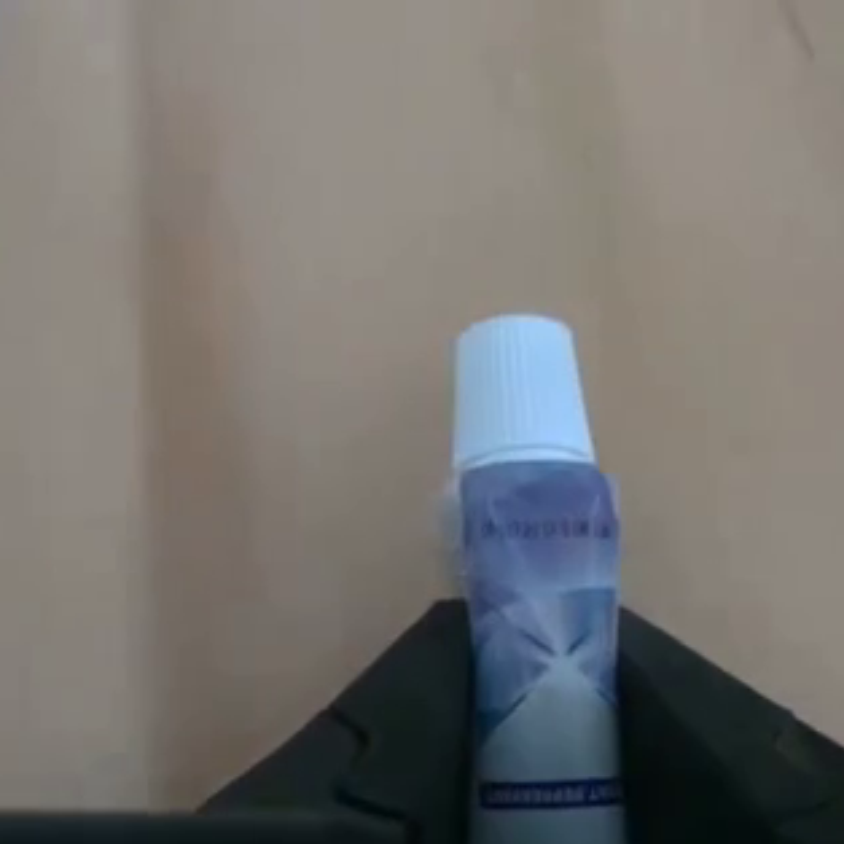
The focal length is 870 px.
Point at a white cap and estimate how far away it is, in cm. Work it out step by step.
Position in the image: (517, 377)
Endpoints: (455, 397), (581, 387)
Span in the image = √((581 − 455)² + (397 − 387)²) = 126 px
Physical span ≈ 1.4 cm
Distance from the camera = focal length × physical span ÷ span in the image = 870 × 1.4 ÷ 126 = 9.7 cm
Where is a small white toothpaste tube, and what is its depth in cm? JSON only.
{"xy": [538, 606], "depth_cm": 8.8}
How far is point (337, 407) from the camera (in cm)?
11.1
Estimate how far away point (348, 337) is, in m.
0.114
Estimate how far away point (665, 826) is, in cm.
7.9
